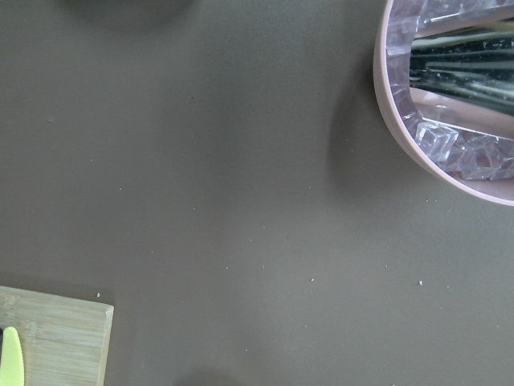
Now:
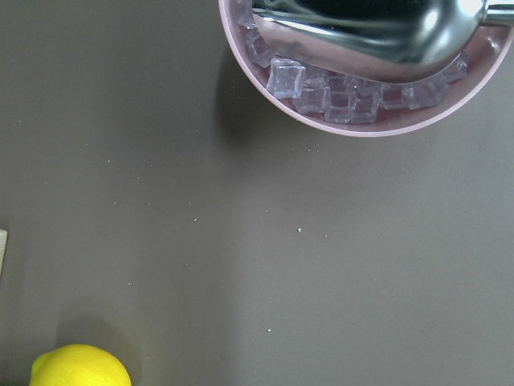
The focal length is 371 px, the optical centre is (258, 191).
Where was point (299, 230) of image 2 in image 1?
[420, 283]
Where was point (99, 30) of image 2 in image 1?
[201, 88]
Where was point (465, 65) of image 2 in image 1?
out of view
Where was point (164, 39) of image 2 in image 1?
[271, 94]
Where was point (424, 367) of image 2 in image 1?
out of view
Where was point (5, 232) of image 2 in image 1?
[112, 308]
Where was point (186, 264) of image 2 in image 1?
[305, 326]
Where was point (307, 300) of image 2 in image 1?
[430, 353]
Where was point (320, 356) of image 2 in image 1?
out of view
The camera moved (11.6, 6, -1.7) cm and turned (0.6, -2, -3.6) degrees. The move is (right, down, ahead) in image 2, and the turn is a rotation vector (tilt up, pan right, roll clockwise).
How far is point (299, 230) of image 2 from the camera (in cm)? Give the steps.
Same point in image 1: (420, 283)
Lens distortion: small
Corrected for the turn = (420, 283) rotated by (-0.6, 2, 3.6) degrees = (430, 299)
Disparity in x = 430 − 299 = 131 px
Pixels from centre = 430 − 258 = 172 px
Depth = (focal length × move right − pixels from centre × move ahead) ÷ disparity = (371 × 11.6 − 172 × (-1.7)) ÷ 131 = (4303.6 − (-292.4)) ÷ 131 = 4596 ÷ 131 = 35.1 cm
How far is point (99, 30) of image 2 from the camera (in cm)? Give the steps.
Same point in image 1: (201, 88)
Lens distortion: small
Corrected for the turn = (201, 88) rotated by (-0.6, 2, 3.6) degrees = (221, 90)
Disparity in x = 221 − 99 = 122 px
Pixels from centre = 221 − 258 = -37 px
Depth = (focal length × move right − pixels from centre × move ahead) ÷ disparity = (371 × 11.6 − (-37) × (-1.7)) ÷ 122 = (4303.6 − 62.9) ÷ 122 = 4240.7 ÷ 122 = 34.8 cm
